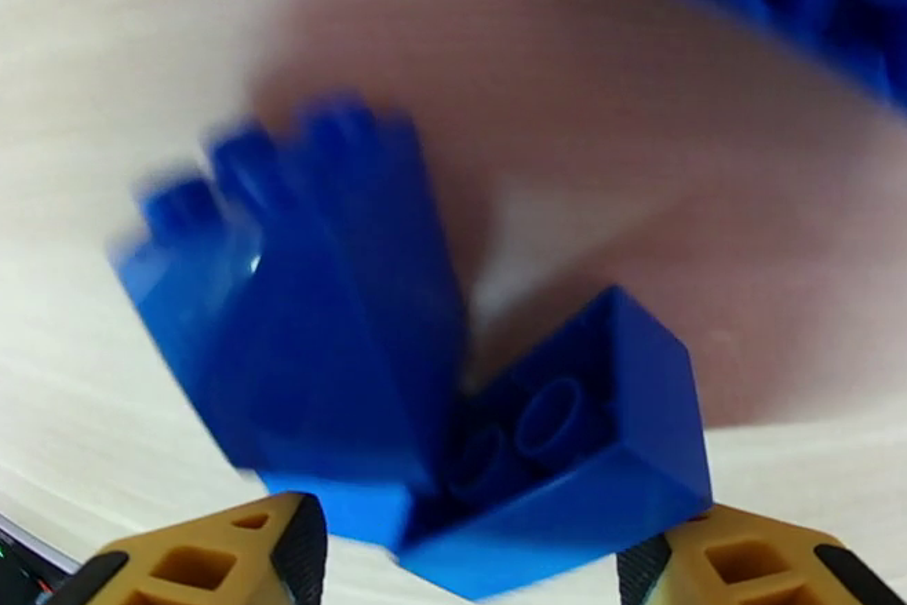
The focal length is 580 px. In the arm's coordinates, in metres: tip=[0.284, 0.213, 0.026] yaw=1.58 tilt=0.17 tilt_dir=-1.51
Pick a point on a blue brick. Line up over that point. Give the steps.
Blue brick: pixel (579, 460)
Spot straight below the gripper: (475, 521)
Gap right in the picture ≈ 0.013 m
Gap up in the picture ≈ 0.032 m
Picture right, in the arm's axes = (cos(yaw), sin(yaw)) = (cos(1.58), sin(1.58)) = (-0.009, 1.000)
Picture up, in the arm's axes = (-sin(yaw), cos(yaw)) = (-1.000, -0.009)
Move = gap right × picture right + gap up × picture up = 0.013 × (-0.009, 1.000) + 0.032 × (-1.000, -0.009) = (-0.032, 0.013) m
Target = tip + move = (0.284, 0.213) + (-0.032, 0.013) = (0.252, 0.226) m
Distance to move = √((-0.032)² + 0.013²) = 0.035 m
Lined up already (within 0.02 m)? 0.035 ≥ 0.02, so no
